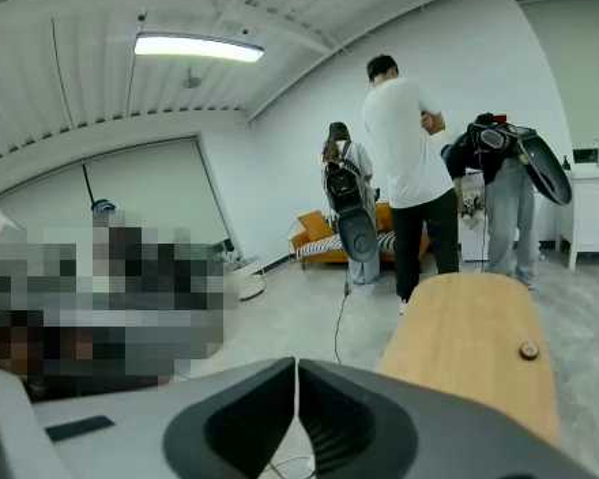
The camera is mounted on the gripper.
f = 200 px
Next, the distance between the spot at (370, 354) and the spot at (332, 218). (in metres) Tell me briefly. The distance of the spot at (370, 354) from the spot at (332, 218) is about 2.126 m.
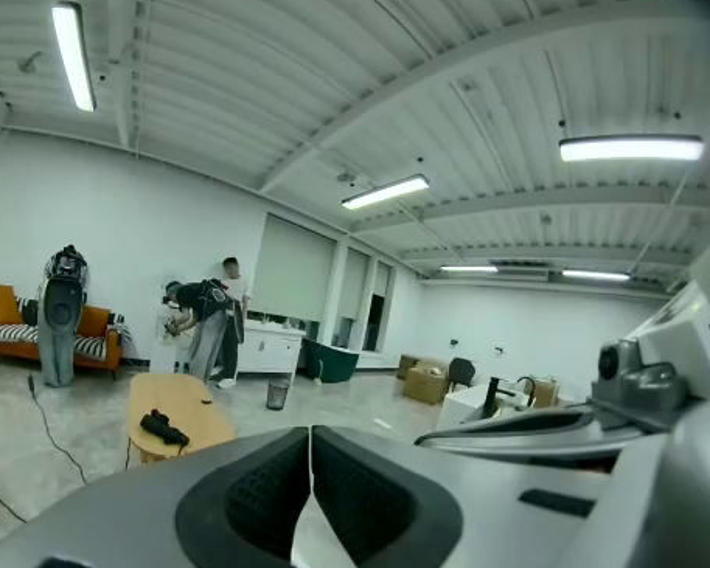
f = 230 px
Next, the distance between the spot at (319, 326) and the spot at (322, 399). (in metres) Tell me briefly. The distance of the spot at (319, 326) from the spot at (322, 399) is about 1.783 m.
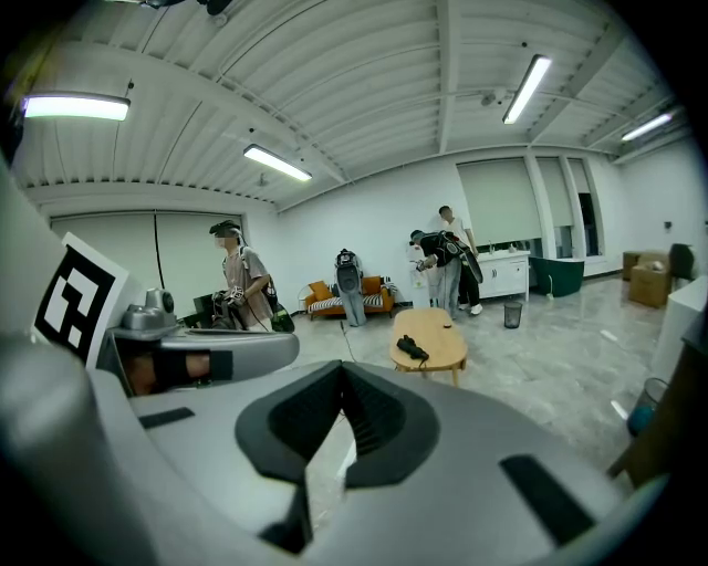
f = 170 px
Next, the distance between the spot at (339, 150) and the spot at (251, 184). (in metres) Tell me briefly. The distance of the spot at (339, 150) from the spot at (251, 184) is about 1.652 m.
